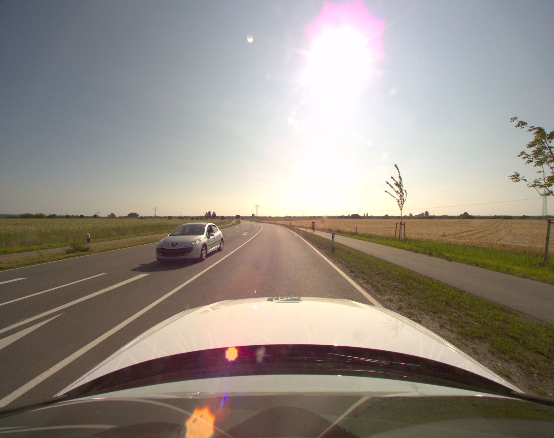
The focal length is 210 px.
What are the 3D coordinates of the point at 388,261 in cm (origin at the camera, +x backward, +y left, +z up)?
(-852, -462, -171)

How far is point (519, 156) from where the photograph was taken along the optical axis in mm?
8373

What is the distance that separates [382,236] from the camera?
20.9 metres

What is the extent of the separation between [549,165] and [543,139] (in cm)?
104

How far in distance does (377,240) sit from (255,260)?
1417cm

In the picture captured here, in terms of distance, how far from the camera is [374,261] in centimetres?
745

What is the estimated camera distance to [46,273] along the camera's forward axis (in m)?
6.67

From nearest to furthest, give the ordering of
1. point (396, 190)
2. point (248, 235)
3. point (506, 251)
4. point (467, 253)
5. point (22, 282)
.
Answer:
point (22, 282) < point (467, 253) < point (506, 251) < point (396, 190) < point (248, 235)

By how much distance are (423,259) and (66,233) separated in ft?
83.1

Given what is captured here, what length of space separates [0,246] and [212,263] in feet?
53.0

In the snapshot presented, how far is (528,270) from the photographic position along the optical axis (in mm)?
6898

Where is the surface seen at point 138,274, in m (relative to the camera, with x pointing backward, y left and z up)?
(-6.33, 4.11, -1.62)

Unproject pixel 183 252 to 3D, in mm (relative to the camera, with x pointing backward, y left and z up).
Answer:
(-7834, 3439, -1228)

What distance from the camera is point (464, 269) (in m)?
7.29

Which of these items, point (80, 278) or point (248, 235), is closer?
point (80, 278)

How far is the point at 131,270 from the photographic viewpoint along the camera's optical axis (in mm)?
6803

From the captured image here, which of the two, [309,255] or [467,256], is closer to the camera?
[309,255]

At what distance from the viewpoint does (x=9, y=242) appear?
14025 mm

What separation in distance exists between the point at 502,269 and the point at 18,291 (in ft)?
45.7

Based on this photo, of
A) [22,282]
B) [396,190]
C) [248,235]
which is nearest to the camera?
[22,282]

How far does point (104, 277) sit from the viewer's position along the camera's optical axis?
642cm

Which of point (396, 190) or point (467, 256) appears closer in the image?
point (467, 256)

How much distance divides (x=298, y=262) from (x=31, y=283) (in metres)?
7.42
